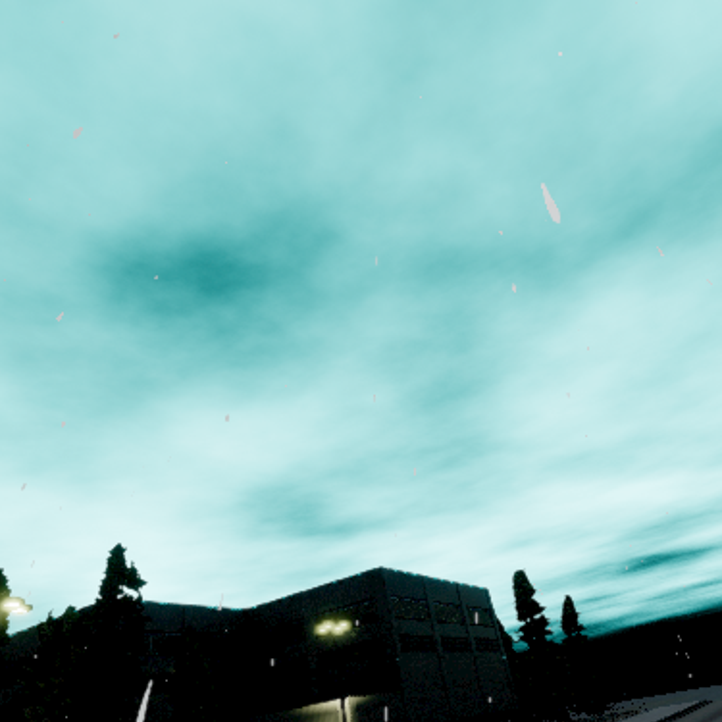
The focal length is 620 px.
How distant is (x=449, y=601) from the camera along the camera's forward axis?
6350 centimetres

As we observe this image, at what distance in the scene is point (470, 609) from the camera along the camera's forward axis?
67336mm

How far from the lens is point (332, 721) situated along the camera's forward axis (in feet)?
142

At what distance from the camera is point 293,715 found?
4497 centimetres

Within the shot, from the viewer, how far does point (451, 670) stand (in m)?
57.7

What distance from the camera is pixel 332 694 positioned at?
5251 cm

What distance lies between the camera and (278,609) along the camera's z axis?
58730 mm

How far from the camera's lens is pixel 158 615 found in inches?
2045

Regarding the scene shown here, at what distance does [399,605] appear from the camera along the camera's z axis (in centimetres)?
5494
